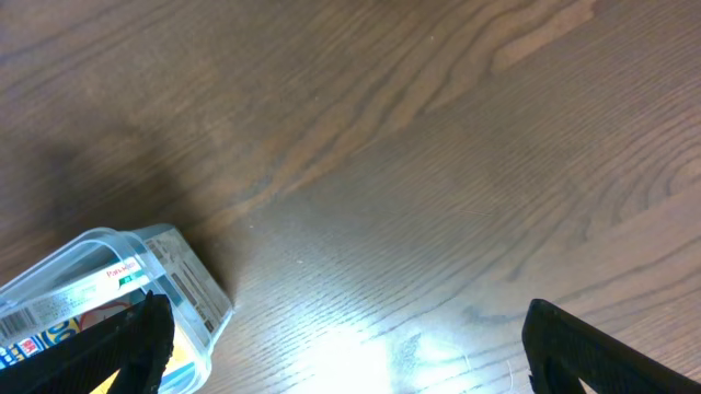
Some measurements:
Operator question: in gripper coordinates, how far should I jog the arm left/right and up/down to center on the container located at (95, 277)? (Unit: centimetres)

Left by 18.3 centimetres; down by 8.9 centimetres.

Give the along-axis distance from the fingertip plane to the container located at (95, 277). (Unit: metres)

0.135 metres.

